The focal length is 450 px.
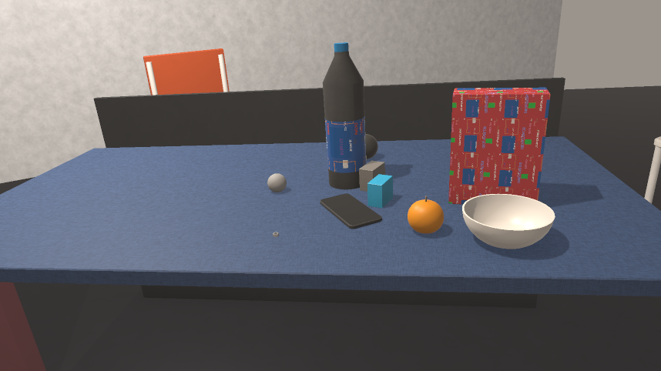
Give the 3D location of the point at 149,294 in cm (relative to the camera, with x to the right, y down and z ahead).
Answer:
(-71.4, 43.1, 178.0)

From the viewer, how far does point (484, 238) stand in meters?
0.72

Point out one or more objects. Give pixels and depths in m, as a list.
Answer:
- box [497,142]: 0.838 m
- ball [276,182]: 0.997 m
- bowl [508,218]: 0.800 m
- block [370,173]: 0.974 m

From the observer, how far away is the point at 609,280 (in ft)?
2.12

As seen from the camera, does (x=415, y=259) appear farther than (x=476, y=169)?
No

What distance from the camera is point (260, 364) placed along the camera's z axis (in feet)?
4.64

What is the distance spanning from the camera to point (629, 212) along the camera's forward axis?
82.8 cm

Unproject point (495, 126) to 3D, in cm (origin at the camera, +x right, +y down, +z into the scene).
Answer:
(30.2, -10.8, 82.9)

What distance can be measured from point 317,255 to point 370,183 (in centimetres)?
21.9

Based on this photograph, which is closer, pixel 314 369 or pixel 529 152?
pixel 529 152

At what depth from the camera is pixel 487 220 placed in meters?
0.80

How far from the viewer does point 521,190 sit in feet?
2.81

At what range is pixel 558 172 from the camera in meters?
1.03

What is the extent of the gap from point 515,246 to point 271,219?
44.4cm

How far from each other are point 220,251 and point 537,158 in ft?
1.94

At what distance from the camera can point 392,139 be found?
142.8 cm

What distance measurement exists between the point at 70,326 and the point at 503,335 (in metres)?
1.52

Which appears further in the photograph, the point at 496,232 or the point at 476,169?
the point at 476,169
